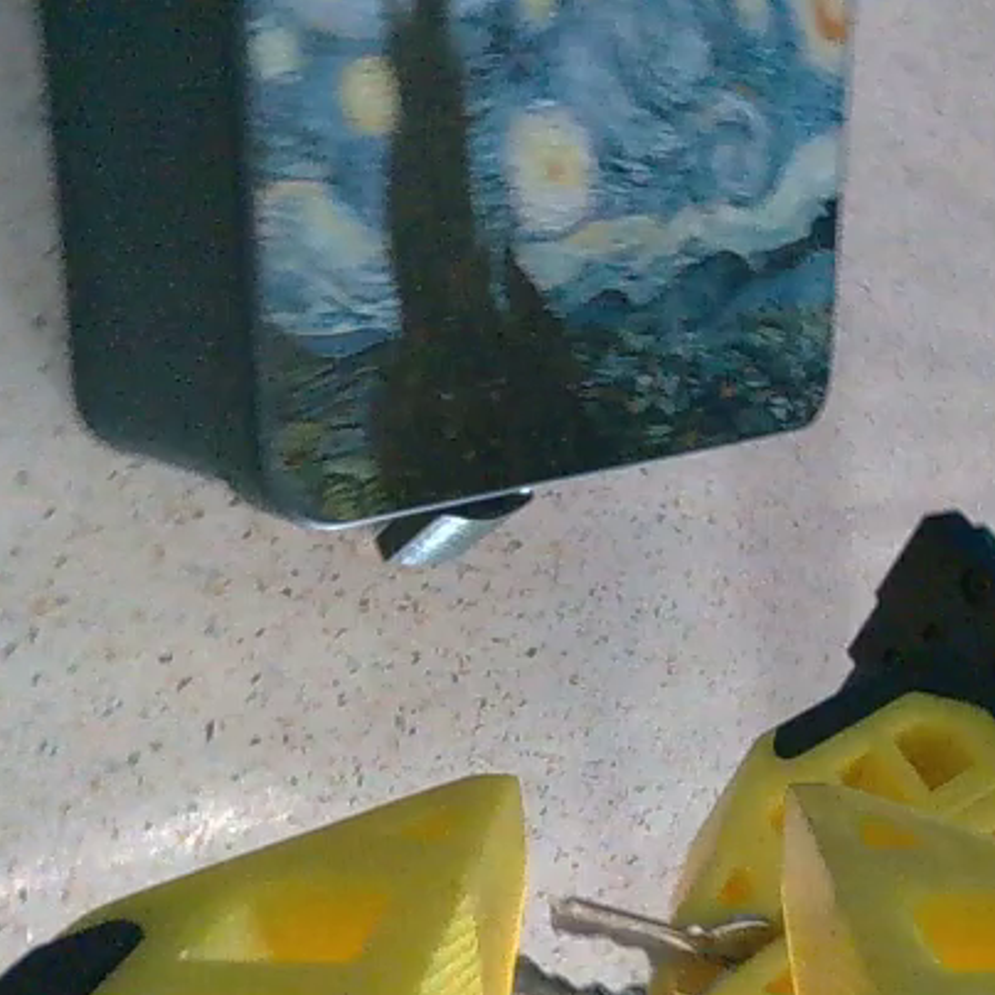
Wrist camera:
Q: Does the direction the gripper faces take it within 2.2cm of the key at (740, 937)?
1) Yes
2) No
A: 2
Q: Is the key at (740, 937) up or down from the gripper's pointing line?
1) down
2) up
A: 1
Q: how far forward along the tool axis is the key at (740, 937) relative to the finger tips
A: 2.1cm
